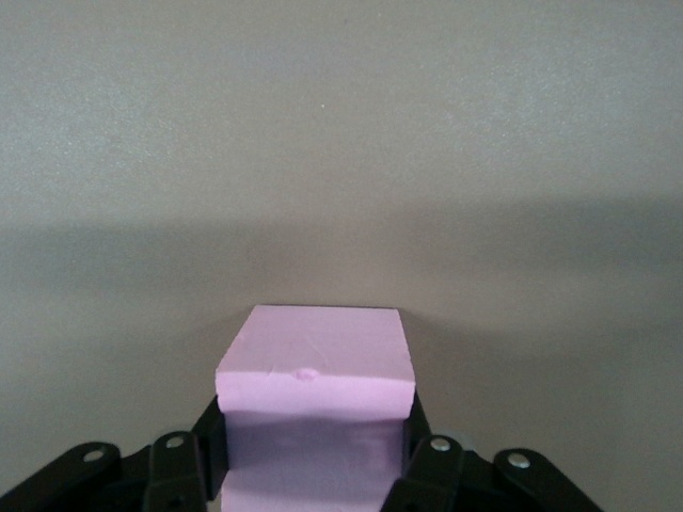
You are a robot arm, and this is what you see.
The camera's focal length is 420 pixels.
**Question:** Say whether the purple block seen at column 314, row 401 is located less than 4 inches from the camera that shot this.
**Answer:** no

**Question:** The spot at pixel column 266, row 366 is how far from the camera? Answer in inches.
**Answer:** About 5.0 inches from the camera.

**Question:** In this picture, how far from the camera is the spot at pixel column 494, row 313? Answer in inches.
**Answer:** Estimated at 7.1 inches.

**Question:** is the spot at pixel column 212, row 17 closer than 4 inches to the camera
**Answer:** no

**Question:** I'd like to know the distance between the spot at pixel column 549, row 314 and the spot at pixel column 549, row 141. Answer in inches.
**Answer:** They're about 2.9 inches apart.

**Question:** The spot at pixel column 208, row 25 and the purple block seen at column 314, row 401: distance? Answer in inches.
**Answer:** ~5.8 inches

